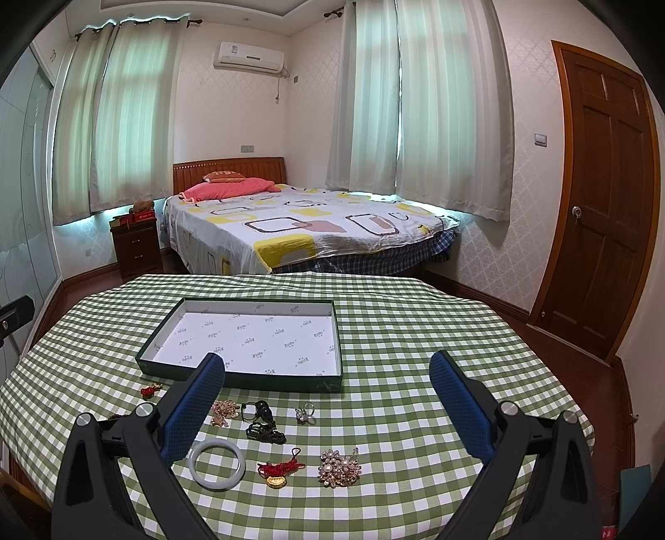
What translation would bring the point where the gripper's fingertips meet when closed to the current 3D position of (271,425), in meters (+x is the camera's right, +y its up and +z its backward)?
(-0.068, -0.137, -0.147)

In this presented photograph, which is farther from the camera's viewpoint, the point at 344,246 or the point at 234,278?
the point at 344,246

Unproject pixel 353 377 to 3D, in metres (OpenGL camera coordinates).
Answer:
(0.043, -0.140, -0.368)

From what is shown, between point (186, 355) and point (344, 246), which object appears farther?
point (344, 246)

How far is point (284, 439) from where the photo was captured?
261mm

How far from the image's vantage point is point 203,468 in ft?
0.692

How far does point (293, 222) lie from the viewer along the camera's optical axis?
102.7 cm

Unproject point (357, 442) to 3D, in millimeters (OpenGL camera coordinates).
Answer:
(38, -190, -264)

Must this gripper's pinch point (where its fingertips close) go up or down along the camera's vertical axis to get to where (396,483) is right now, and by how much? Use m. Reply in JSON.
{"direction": "down", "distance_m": 0.180}

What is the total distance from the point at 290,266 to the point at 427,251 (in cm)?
93.9

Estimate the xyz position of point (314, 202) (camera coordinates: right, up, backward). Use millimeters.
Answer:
(-70, 539, -1609)

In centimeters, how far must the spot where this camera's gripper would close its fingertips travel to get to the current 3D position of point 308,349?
30.4

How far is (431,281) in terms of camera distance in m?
1.854

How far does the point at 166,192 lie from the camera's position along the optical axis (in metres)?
2.013

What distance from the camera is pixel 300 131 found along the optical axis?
251.9 cm

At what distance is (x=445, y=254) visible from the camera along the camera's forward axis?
164.3 cm

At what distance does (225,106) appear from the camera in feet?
7.050

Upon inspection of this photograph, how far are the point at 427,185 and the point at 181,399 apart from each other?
72.70 inches

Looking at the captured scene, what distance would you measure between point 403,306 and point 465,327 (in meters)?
0.152

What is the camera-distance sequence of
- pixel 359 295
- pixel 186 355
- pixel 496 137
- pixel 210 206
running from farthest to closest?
pixel 210 206 → pixel 496 137 → pixel 359 295 → pixel 186 355

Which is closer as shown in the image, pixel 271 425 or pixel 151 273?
pixel 271 425

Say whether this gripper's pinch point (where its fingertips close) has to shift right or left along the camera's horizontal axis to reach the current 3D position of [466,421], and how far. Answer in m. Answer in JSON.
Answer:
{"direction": "right", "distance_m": 0.050}

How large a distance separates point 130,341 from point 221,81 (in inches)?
115.49

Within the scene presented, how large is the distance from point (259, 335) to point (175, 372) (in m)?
0.173

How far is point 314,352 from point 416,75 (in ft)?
6.576

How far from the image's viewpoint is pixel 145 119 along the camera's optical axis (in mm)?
1577

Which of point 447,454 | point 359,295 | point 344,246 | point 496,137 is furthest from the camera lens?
point 496,137
